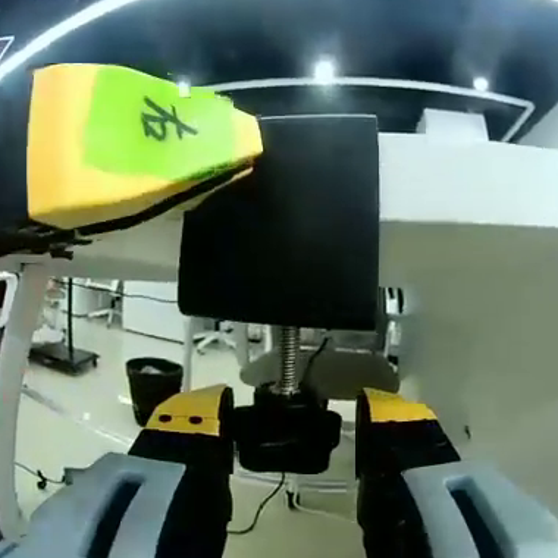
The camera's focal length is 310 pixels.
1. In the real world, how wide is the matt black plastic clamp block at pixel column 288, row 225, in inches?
1.9
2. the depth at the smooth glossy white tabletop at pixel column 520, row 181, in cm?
6.9
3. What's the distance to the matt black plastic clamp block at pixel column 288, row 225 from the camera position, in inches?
2.9
